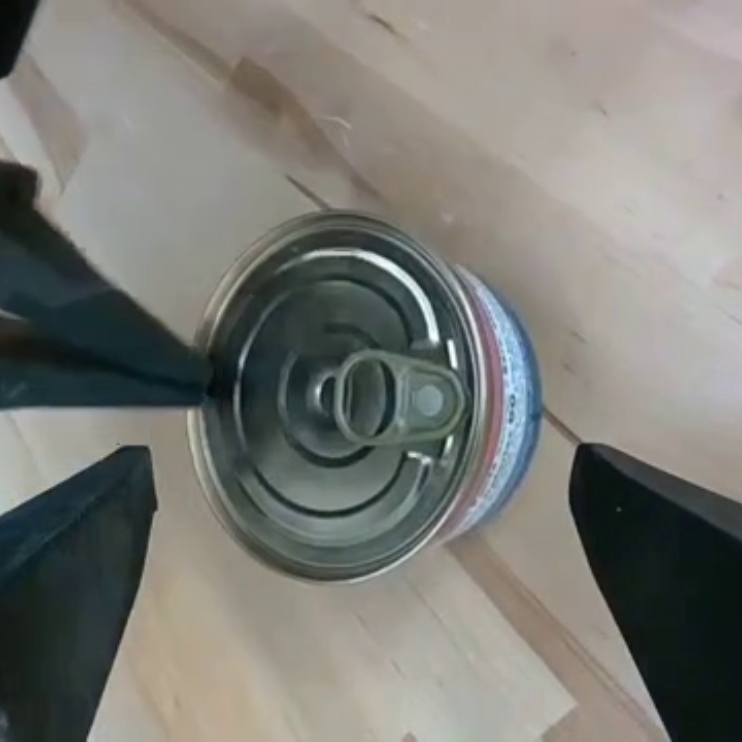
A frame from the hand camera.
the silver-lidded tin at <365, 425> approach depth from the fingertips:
0.034 m
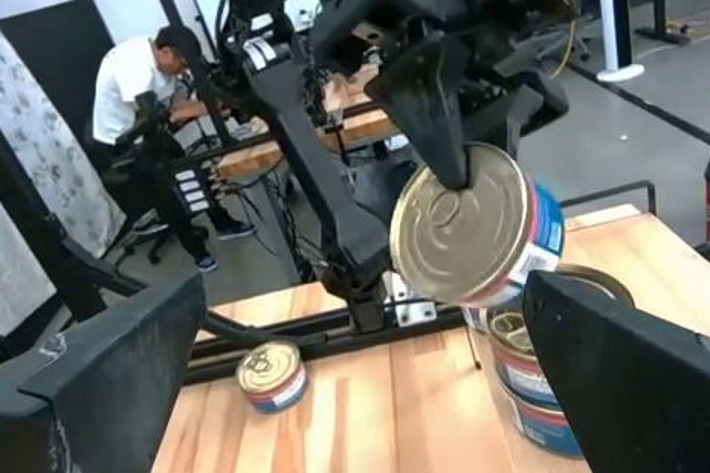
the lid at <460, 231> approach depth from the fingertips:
0.136 m
